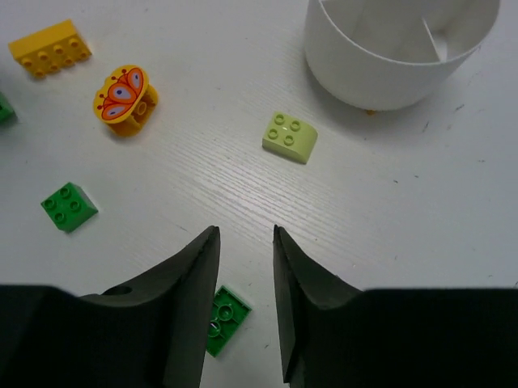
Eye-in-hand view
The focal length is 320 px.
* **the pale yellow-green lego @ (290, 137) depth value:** 29.7 cm.
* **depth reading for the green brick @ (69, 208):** 27.9 cm.
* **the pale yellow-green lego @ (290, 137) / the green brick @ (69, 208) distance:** 20.9 cm.
